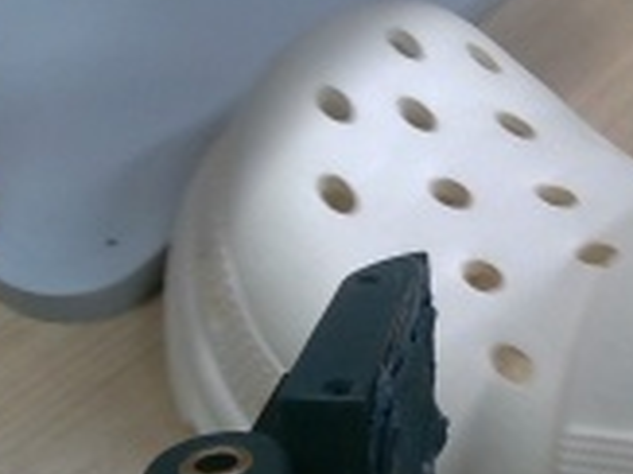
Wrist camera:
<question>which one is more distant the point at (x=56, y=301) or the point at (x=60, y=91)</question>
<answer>the point at (x=60, y=91)</answer>
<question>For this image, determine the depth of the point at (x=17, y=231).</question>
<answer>roughly 22.4 centimeters</answer>
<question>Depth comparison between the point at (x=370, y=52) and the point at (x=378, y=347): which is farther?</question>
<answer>the point at (x=370, y=52)</answer>
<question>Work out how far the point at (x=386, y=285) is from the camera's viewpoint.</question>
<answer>roughly 9.6 centimeters</answer>
